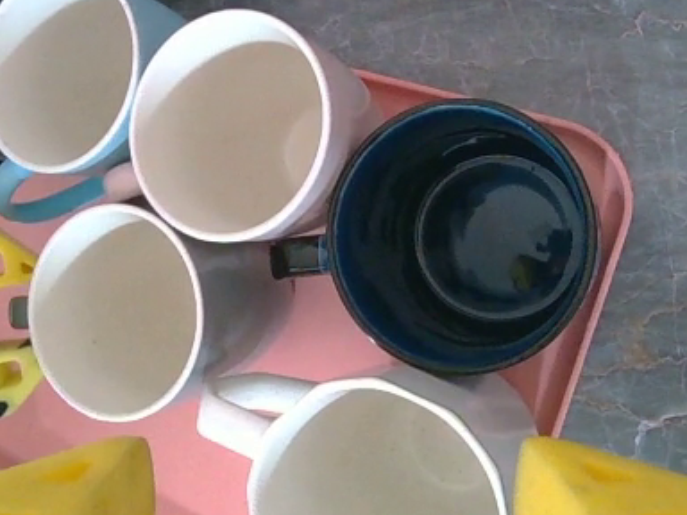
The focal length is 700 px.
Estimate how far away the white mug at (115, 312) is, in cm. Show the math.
Actual size: about 9.1 cm
Endpoints: (29, 286), (251, 354)
Size in the image = sqrt((251 - 29)^2 + (354 - 286)^2) = 232 px
Distance from the camera = focal length * actual size / size in the image = 700 * 9.1 / 232 = 27.5 cm
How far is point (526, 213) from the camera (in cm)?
29.4
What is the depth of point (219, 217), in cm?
25.3
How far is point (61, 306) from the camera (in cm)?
27.9
